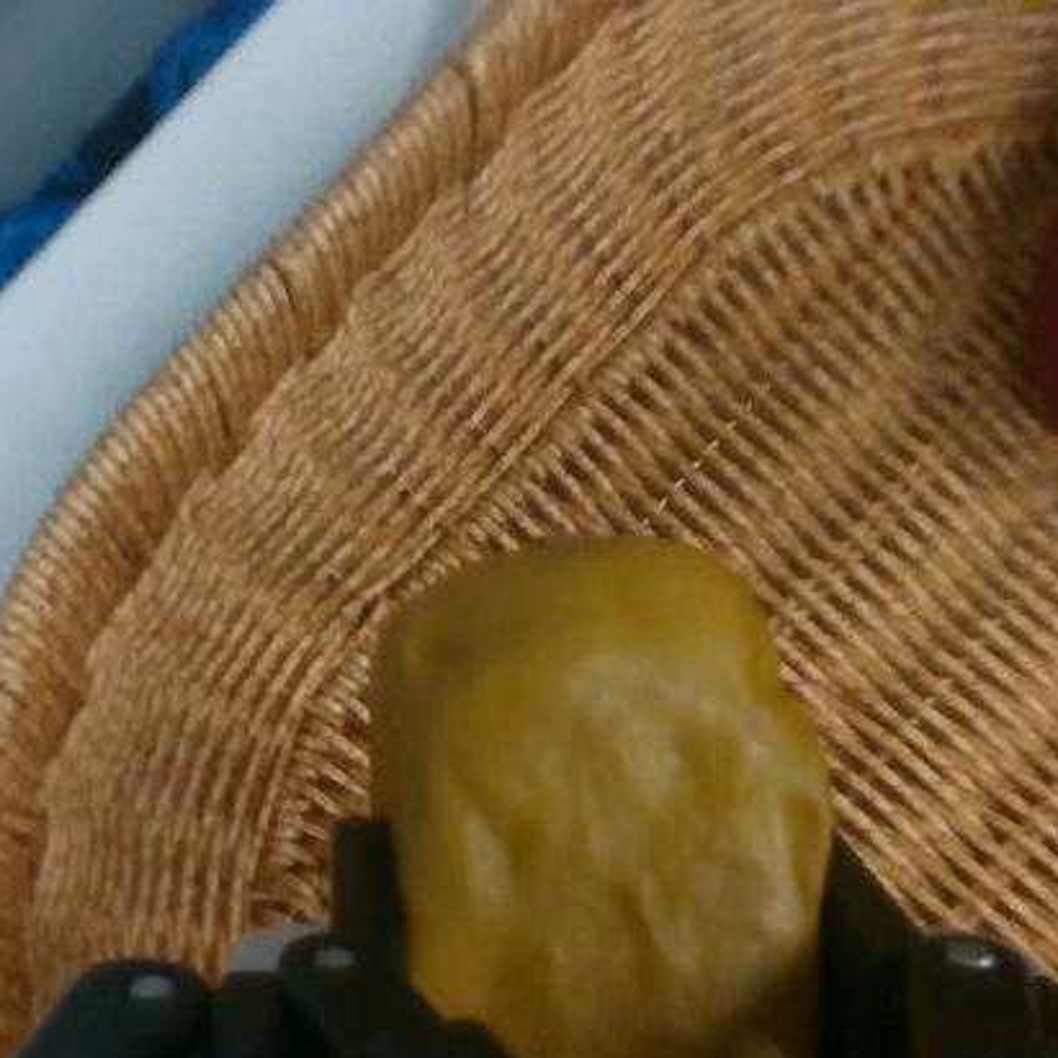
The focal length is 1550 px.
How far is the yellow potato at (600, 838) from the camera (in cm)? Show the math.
True span ~ 4.3 cm
Opposite edges: (395, 842), (833, 835)
Apparent span = sqrt((833 - 395)**2 + (842 - 835)**2) = 438 px
Distance from the camera = focal length * true span / apparent span = 1550 * 4.3 / 438 = 15.2 cm
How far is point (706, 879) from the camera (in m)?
0.15
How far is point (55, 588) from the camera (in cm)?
24.8
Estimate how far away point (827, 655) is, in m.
0.30
